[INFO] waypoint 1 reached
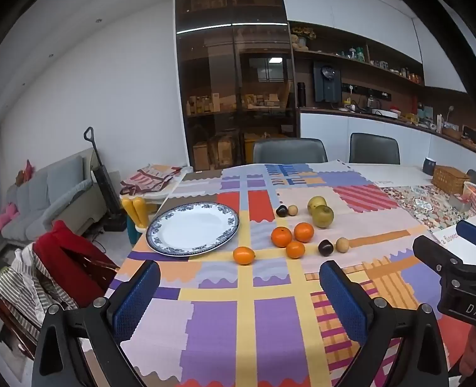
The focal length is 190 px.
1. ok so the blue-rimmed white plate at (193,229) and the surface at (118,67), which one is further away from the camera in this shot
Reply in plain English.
In terms of distance to the camera, between the blue-rimmed white plate at (193,229) and the surface at (118,67) the larger belongs to the surface at (118,67).
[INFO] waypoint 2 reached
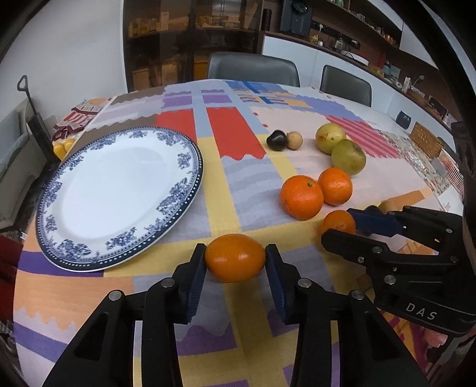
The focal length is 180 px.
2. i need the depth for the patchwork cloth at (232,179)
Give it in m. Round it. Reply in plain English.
From where the picture was taken, the patchwork cloth at (232,179) is about 0.2 m away.
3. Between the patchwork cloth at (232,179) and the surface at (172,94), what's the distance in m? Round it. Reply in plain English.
The real-world distance between the patchwork cloth at (232,179) and the surface at (172,94) is approximately 0.4 m.
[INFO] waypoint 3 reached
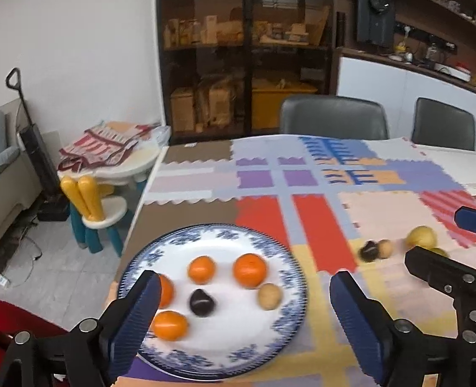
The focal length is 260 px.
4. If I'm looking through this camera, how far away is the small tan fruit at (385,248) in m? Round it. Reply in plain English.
As far as I can tell, the small tan fruit at (385,248) is 0.3 m from the camera.
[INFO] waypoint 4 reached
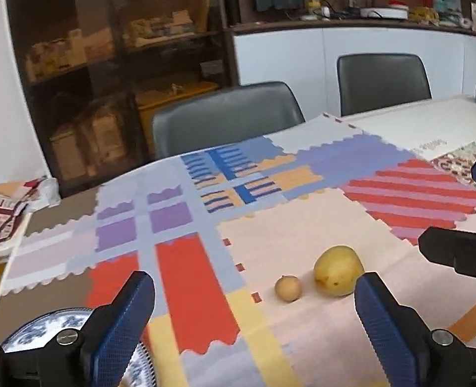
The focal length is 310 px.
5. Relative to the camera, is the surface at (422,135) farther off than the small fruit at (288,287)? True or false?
true
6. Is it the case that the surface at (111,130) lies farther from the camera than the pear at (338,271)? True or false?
true
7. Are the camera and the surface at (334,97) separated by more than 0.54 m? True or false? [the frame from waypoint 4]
true
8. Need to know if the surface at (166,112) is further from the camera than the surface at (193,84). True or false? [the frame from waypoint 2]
false
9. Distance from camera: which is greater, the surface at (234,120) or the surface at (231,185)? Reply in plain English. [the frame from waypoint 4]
Between the surface at (234,120) and the surface at (231,185), the object deeper in the scene is the surface at (234,120).
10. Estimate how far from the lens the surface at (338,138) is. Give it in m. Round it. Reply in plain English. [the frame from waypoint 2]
From the lens, the surface at (338,138) is about 0.2 m away.
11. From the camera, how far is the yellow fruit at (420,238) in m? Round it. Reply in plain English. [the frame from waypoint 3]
The camera is separated from the yellow fruit at (420,238) by 0.3 m.
